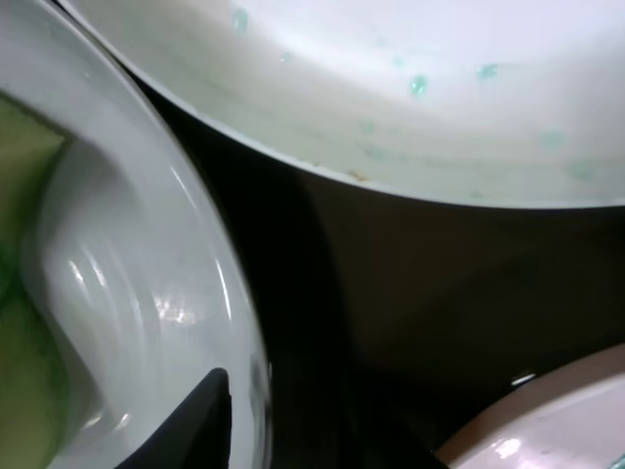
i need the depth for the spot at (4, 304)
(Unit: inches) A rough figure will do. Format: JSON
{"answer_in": 4}

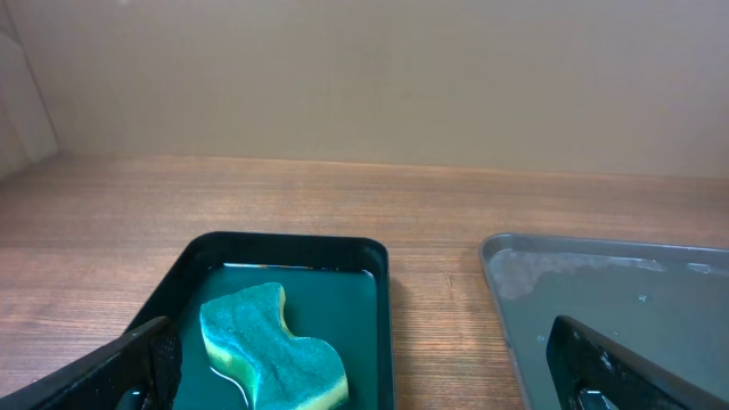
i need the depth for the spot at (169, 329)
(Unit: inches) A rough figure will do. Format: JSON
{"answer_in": 4}

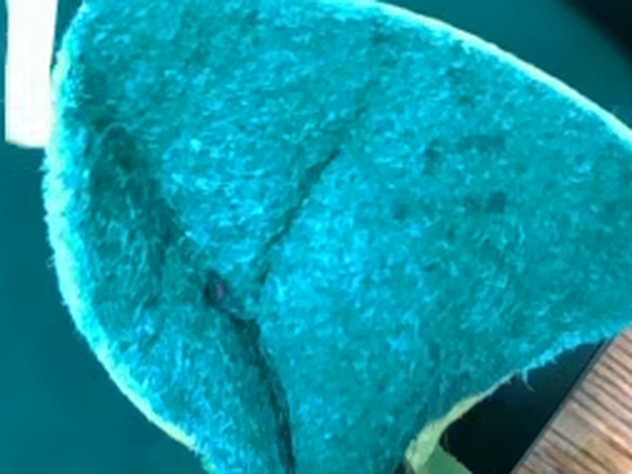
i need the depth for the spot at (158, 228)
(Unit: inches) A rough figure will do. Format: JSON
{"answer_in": 3}

